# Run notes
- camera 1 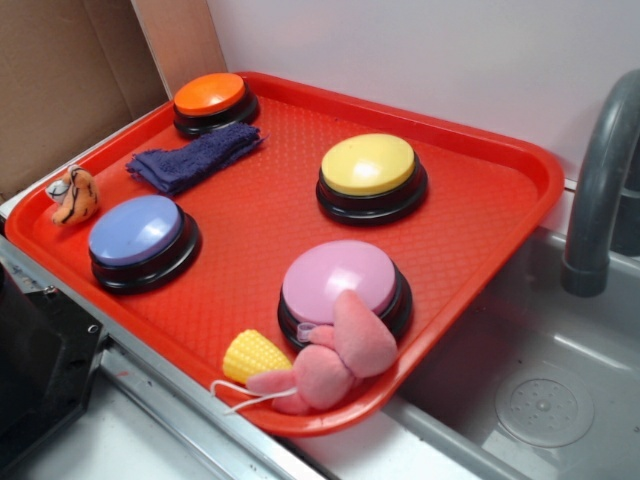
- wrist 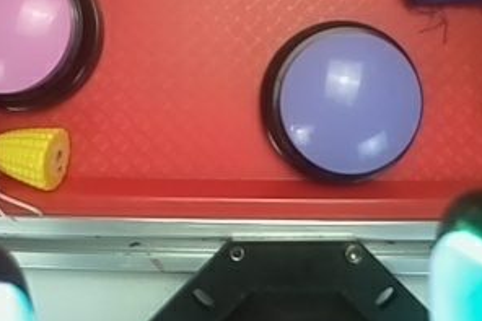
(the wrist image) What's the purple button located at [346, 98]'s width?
79 mm
